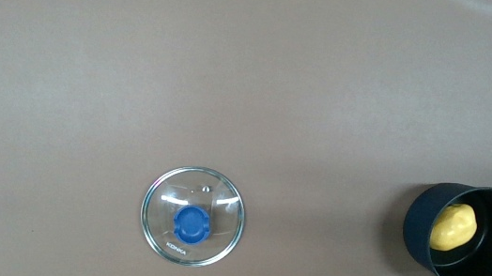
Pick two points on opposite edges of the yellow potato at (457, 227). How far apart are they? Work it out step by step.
Physical span ≈ 6.9 cm
Edges: (433, 227), (476, 227)
Span in the image = 476 - 433 = 43 px
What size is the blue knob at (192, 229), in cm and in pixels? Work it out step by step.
Physical span ≈ 6.0 cm
Edges: (192, 206), (192, 244)
Span in the image = 244 - 206 = 38 px
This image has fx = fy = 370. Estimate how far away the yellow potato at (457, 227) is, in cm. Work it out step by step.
Depth = focal length · physical span / span in the image = 370 · 6.9 / 43 = 59.4 cm
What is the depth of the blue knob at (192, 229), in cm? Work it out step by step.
Depth = focal length · physical span / span in the image = 370 · 6.0 / 38 = 58.4 cm
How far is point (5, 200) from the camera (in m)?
0.59
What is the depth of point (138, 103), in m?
0.58
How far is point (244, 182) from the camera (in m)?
0.61
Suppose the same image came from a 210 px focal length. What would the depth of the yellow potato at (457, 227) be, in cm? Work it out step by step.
Depth = focal length · physical span / span in the image = 210 · 6.9 / 43 = 33.7 cm
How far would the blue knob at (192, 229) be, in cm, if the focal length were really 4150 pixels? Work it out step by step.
Depth = focal length · physical span / span in the image = 4150 · 6.0 / 38 = 655.3 cm
